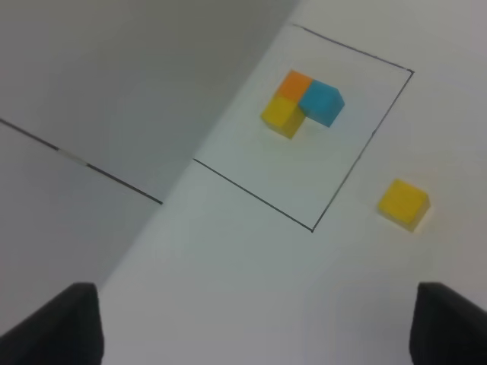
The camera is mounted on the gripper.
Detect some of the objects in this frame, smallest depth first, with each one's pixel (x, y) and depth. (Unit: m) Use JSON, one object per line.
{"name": "yellow cube", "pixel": [404, 204], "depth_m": 0.518}
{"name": "blue cube", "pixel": [322, 103], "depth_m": 0.599}
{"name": "yellow cube", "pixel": [284, 115], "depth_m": 0.619}
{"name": "orange cube", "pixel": [294, 85], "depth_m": 0.624}

